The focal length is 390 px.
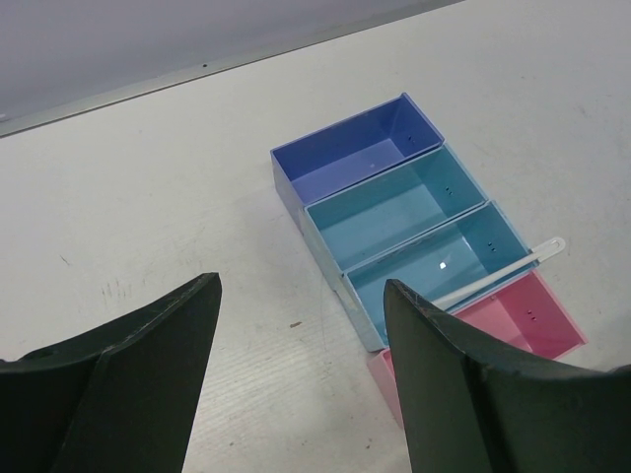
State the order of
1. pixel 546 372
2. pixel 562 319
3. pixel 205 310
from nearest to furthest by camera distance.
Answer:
1. pixel 546 372
2. pixel 205 310
3. pixel 562 319

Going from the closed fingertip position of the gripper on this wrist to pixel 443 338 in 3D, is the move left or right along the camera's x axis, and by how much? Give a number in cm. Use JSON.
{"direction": "right", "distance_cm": 3.4}

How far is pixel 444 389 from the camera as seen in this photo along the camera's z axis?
3.12 inches

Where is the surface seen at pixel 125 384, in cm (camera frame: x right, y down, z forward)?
(-3.8, 2.9, 7.8)

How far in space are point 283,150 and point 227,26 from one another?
24.9cm

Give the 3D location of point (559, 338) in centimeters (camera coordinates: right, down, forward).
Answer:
(22.5, 8.9, 35.1)

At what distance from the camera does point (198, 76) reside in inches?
20.86

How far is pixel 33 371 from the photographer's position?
0.184 ft

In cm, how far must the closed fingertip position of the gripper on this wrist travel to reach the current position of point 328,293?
26.5

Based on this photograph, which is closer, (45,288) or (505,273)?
(505,273)

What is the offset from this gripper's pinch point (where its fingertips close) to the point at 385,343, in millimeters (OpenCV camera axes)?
(75, 82, 226)

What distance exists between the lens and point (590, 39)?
578mm

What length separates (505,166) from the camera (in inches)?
19.02

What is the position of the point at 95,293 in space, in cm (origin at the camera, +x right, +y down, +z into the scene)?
(-22.8, 5.4, 40.1)

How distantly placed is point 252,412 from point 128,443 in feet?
1.01

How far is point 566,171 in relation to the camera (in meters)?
0.48

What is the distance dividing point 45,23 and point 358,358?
0.49m

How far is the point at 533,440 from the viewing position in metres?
0.05

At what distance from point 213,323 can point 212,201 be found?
1.062 ft

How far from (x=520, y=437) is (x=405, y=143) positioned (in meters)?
0.44

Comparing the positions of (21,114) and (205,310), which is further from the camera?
(21,114)

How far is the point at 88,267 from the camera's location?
0.41m

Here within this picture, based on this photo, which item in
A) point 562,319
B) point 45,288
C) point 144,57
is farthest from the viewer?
point 144,57

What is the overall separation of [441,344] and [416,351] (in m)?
0.02

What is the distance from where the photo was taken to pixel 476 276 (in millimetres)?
420

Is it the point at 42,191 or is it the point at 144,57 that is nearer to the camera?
the point at 42,191

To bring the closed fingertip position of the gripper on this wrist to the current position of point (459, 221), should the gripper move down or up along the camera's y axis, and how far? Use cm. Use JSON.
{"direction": "up", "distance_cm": 3.7}
